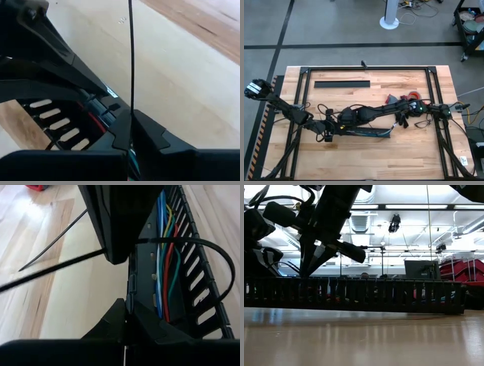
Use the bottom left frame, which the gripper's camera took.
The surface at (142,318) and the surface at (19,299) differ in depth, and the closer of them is the surface at (142,318).
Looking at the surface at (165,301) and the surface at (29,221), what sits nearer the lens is the surface at (165,301).
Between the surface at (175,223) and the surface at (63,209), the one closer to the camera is the surface at (175,223).
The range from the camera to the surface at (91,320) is 6.3 inches.
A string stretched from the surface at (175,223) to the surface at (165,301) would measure 3.8 inches.
